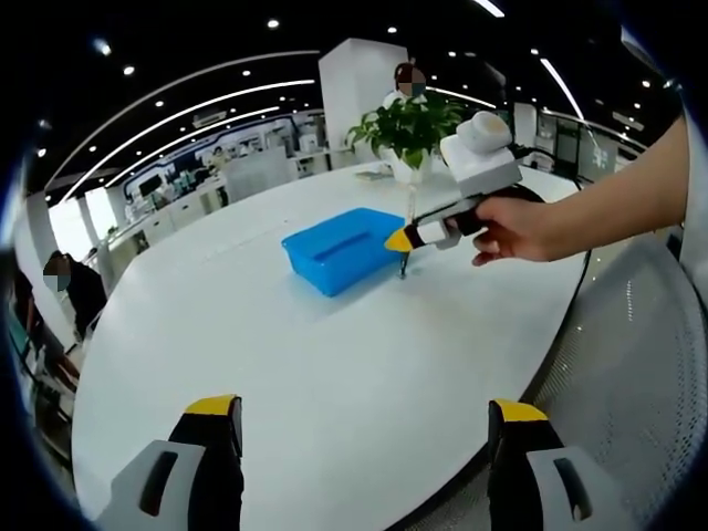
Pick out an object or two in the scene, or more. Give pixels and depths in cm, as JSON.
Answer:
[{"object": "potted plant", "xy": [409, 126], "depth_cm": 53.7}, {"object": "container", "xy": [337, 249], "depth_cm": 39.3}]

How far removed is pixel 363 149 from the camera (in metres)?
2.703

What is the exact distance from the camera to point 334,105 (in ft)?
8.561

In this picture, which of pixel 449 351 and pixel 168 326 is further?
pixel 168 326

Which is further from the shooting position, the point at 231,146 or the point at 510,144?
the point at 231,146

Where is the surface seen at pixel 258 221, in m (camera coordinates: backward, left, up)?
(-0.597, 0.312, 0.185)

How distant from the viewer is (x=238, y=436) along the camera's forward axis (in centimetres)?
7.5

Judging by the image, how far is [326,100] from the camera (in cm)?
263.5

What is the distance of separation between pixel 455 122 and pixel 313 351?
0.757 metres

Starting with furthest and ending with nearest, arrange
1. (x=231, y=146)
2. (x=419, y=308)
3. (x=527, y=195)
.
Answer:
(x=231, y=146) > (x=419, y=308) > (x=527, y=195)

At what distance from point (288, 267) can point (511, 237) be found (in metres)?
0.332

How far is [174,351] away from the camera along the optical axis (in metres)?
0.242

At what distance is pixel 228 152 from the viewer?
386.9 cm

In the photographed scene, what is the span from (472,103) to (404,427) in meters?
5.928

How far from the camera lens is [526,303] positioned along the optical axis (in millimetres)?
252

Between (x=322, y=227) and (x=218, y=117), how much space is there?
555.9cm

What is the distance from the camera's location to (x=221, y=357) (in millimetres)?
234

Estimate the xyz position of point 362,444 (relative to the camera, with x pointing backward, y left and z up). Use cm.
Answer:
(-15.5, 0.4, -12.5)
